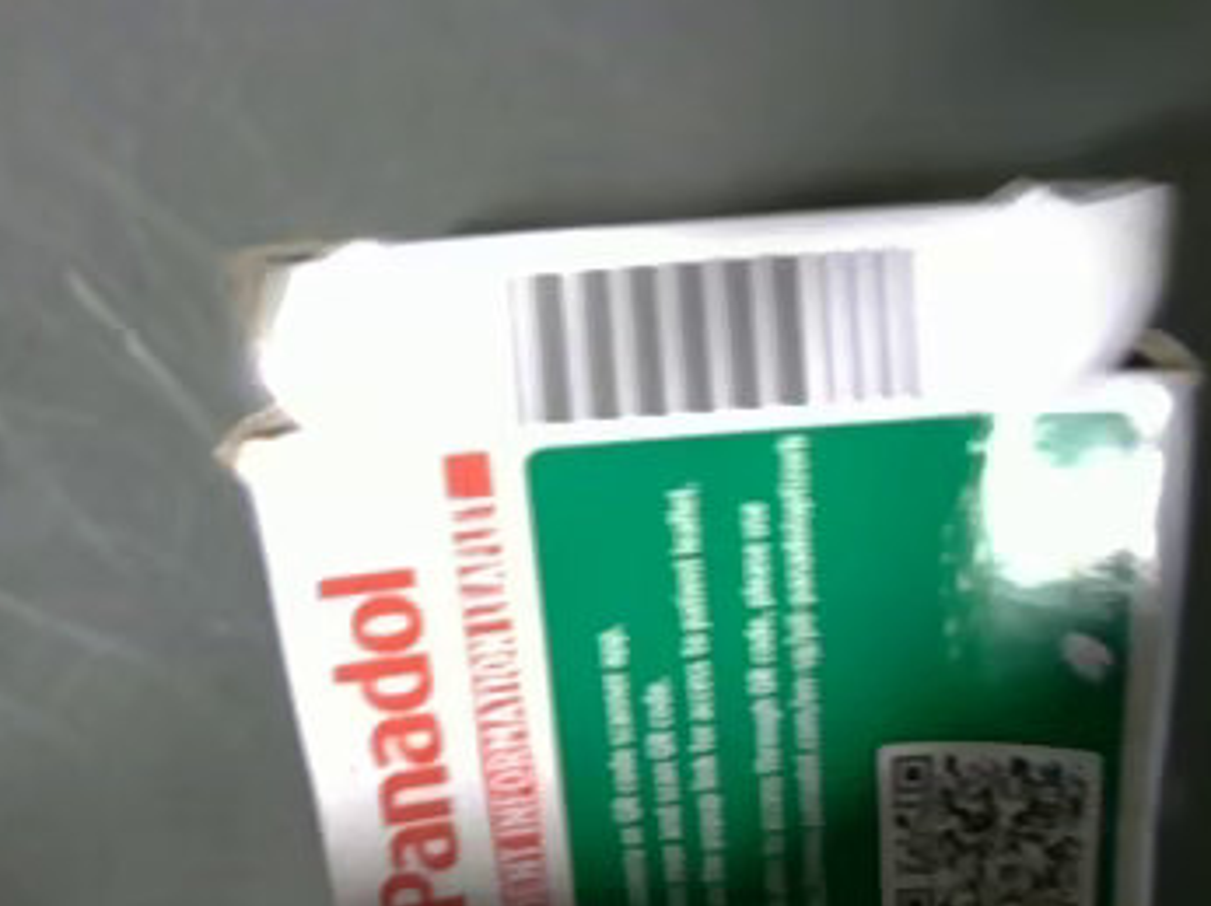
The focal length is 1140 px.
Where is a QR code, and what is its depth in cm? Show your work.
Position in the image: (988, 809)
Opposite edges: (884, 843), (1097, 850)
Size in pixels = √((1097 - 884)² + (850 - 843)²) = 213 px
Actual size ≈ 1.3 cm
Depth = focal length · actual size / size in pixels = 1140 · 1.3 / 213 = 7.0 cm
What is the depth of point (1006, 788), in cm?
6.9
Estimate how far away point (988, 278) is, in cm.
6.1
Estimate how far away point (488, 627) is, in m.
0.065
